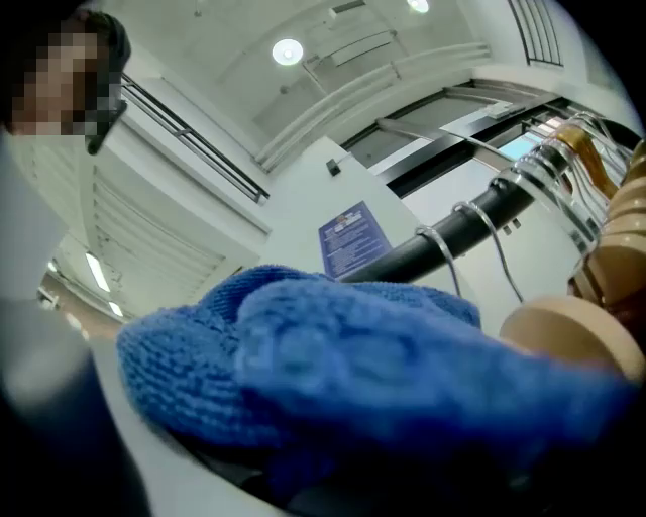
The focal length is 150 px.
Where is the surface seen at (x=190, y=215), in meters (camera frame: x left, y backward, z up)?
(0.918, -0.838, 0.281)

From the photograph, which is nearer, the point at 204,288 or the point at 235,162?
the point at 204,288

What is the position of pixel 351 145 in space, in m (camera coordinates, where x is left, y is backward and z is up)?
(-0.502, -2.326, 1.946)

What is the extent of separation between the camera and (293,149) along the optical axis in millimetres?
2462

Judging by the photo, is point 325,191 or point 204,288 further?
point 204,288

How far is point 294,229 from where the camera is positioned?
41.93 inches

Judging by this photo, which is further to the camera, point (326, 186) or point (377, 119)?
point (377, 119)

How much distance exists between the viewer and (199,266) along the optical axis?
5.066 feet

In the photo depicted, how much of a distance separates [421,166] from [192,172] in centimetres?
176.4

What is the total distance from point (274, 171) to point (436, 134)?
2.705 m

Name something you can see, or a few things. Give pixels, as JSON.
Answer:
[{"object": "blue cloth", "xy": [333, 374]}]

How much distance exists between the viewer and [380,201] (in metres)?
0.674

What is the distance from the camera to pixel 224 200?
1075 mm

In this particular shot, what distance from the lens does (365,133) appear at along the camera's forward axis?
2206 millimetres

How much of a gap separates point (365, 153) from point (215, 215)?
2128mm

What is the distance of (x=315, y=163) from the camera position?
1597 mm

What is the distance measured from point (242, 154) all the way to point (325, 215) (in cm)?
260.7

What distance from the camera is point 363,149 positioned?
206.6cm
